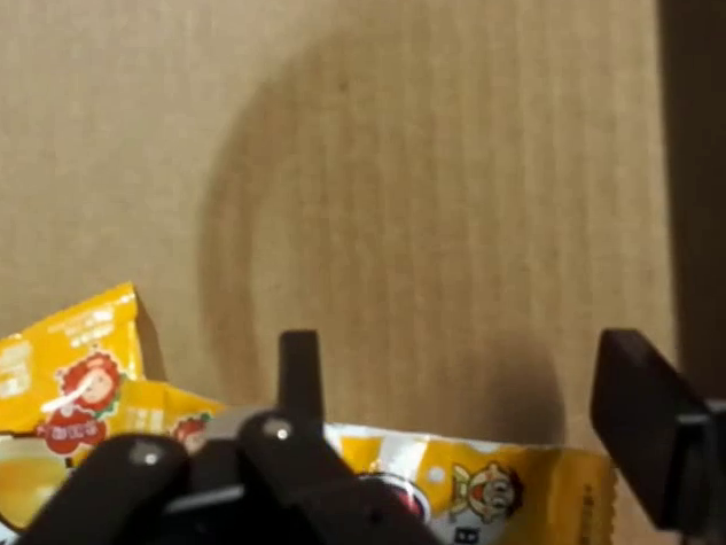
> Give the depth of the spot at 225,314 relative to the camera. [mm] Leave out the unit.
207
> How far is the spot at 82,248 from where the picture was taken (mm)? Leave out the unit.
215
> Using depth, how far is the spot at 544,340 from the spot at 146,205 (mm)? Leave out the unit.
103
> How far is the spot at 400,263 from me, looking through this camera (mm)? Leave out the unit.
198
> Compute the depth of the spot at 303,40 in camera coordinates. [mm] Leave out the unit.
204
